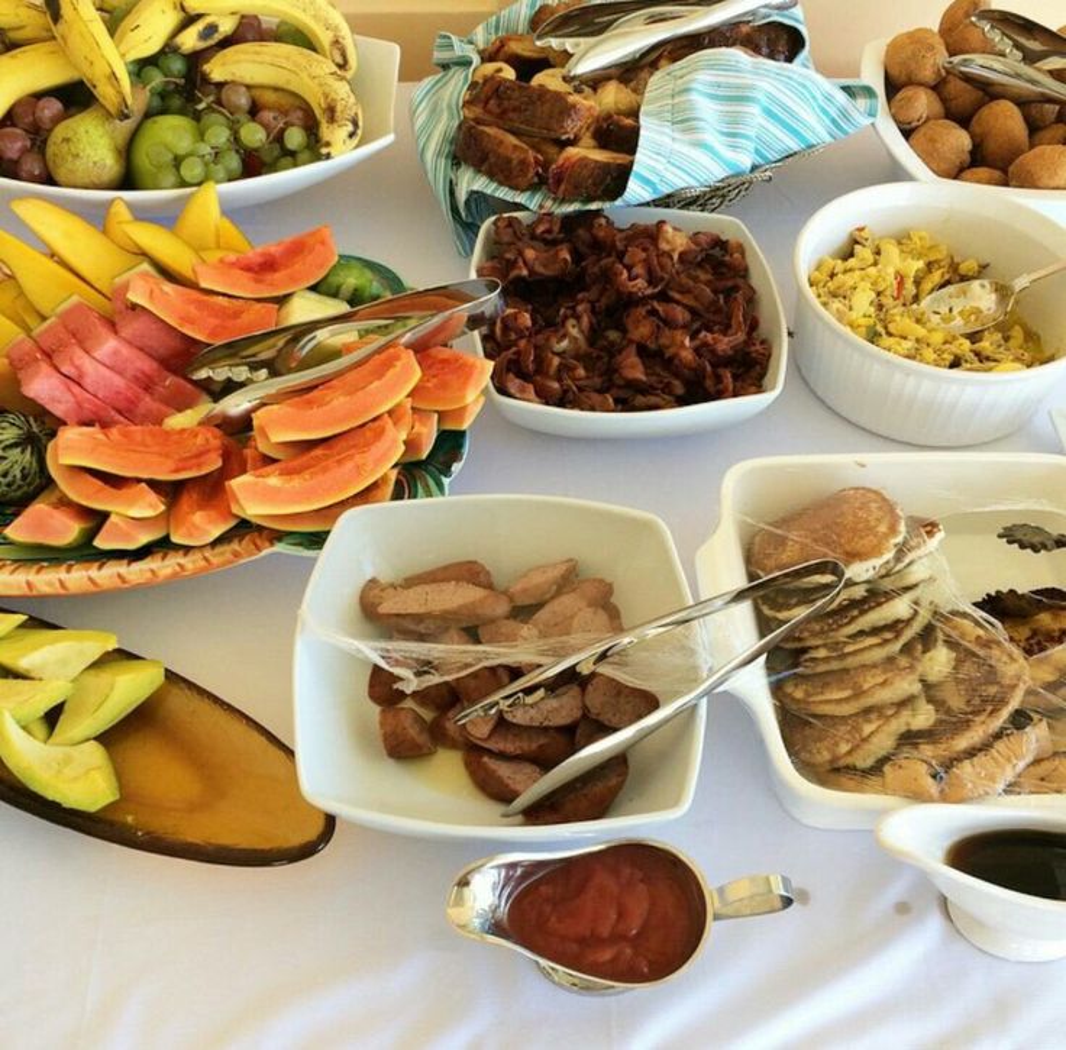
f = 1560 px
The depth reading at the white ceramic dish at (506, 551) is 99.7 centimetres.
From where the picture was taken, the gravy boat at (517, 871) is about 85.7 centimetres away.
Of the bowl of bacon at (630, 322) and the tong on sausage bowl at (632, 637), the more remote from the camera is the bowl of bacon.
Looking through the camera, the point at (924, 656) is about 90.8 centimetres away.
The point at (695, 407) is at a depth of 105.0 centimetres.
